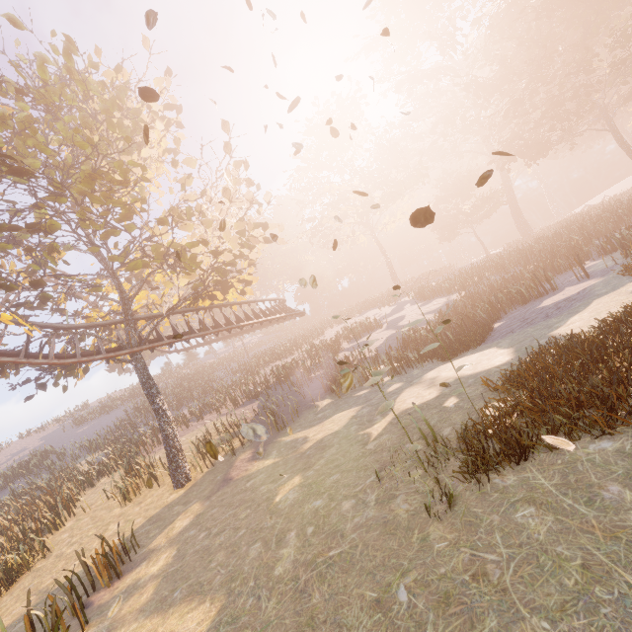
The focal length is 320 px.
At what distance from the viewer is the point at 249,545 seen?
6441 mm

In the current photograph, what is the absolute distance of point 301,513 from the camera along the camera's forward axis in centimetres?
653

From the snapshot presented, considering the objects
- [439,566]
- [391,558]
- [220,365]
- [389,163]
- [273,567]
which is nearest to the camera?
[439,566]

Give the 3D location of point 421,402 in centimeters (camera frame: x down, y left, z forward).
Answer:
(257, -313, 941)

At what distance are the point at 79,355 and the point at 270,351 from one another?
1054 inches

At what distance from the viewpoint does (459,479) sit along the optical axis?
4.70 m

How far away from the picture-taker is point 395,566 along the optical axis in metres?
4.01

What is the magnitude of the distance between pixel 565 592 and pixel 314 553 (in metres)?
3.47

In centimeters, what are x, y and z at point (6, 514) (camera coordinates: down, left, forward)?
(1189, 1849, 1888)

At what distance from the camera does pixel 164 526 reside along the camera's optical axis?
1086 cm

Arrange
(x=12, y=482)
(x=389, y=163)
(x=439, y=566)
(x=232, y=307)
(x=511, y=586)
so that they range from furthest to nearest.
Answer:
(x=389, y=163)
(x=12, y=482)
(x=232, y=307)
(x=439, y=566)
(x=511, y=586)

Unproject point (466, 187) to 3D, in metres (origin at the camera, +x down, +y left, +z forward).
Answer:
(-17.14, -20.03, 42.03)

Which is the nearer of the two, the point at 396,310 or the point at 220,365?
the point at 396,310

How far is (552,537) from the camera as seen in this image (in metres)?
3.29

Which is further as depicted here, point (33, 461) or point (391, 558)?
point (33, 461)

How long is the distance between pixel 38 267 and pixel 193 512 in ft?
34.4

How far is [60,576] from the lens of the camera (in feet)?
35.8

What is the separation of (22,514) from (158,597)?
2012 centimetres

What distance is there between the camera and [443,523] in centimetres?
424

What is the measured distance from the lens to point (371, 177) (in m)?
36.8

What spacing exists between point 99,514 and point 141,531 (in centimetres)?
555

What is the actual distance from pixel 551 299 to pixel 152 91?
16055mm
